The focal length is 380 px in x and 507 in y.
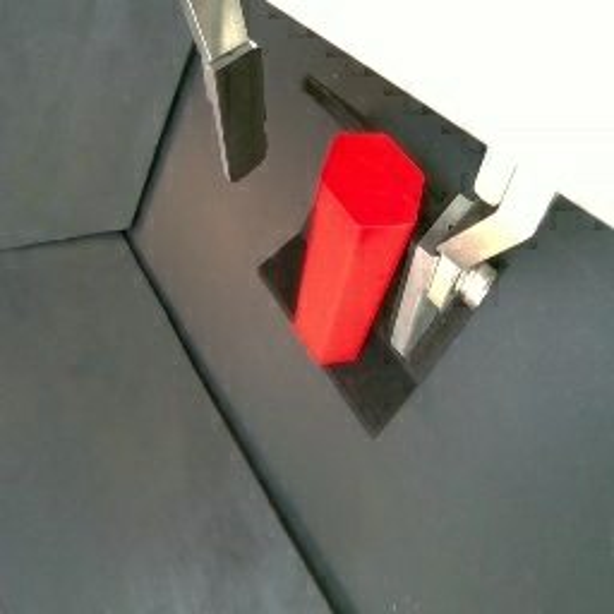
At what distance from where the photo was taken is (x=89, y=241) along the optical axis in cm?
40.8

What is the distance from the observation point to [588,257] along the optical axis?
196 millimetres

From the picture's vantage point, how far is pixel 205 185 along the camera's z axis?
0.344 m

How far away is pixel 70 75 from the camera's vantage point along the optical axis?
1.109ft

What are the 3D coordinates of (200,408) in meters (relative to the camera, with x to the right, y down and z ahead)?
(-0.092, 0.070, 0.343)

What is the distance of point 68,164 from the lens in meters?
0.371

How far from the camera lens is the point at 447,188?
0.231 metres

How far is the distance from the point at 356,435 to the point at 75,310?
0.298 meters

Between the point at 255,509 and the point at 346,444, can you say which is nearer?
the point at 346,444

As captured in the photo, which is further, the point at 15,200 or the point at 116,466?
the point at 15,200

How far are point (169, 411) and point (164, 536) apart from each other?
0.260ft

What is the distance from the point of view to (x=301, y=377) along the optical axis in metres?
0.301

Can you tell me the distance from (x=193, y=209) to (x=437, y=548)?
29.2 cm

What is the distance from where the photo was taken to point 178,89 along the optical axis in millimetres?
354

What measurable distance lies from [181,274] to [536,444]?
12.22 inches

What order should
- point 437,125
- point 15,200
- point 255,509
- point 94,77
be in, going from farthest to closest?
point 15,200, point 94,77, point 255,509, point 437,125

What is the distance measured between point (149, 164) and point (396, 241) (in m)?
0.296

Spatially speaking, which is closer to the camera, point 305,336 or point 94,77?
point 305,336

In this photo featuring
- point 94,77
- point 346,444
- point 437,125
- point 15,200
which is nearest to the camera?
point 437,125

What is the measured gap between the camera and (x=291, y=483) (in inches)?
12.39

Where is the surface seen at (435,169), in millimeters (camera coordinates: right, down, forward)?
(85, -65, 235)

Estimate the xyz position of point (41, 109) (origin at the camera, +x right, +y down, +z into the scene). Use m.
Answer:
(-0.243, -0.140, 0.349)
